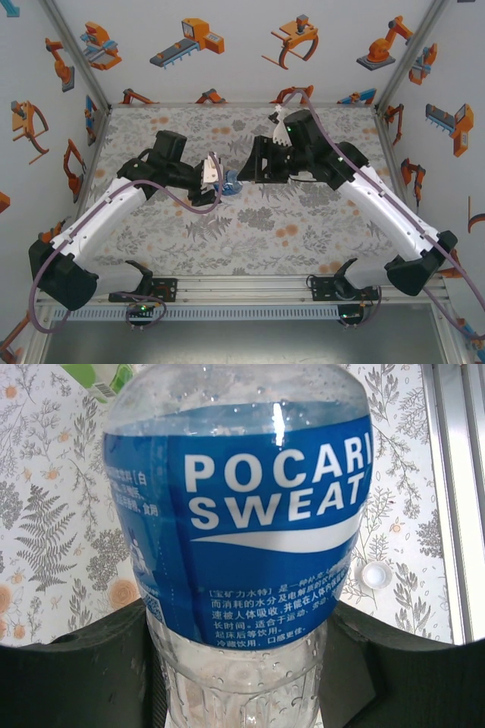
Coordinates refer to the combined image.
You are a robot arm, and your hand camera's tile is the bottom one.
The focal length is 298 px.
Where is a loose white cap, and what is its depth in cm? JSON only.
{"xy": [377, 574], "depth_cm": 32.1}
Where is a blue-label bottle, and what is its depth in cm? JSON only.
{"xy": [250, 509], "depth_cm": 5.3}
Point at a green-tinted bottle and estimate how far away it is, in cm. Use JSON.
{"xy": [99, 375], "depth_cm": 34.4}
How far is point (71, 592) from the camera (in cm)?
39.7
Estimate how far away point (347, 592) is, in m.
0.333
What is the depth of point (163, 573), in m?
0.062
